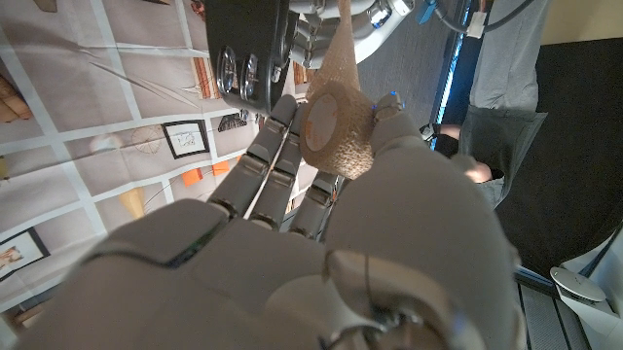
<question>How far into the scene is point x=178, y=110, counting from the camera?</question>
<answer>606 mm</answer>
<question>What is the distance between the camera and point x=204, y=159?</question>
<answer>703 mm</answer>
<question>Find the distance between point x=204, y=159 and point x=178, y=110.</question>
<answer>155 mm</answer>
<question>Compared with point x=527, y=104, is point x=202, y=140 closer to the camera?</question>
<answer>yep</answer>
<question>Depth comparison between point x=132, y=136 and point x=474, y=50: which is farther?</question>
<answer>point x=474, y=50</answer>
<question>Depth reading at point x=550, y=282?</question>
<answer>1613 mm</answer>
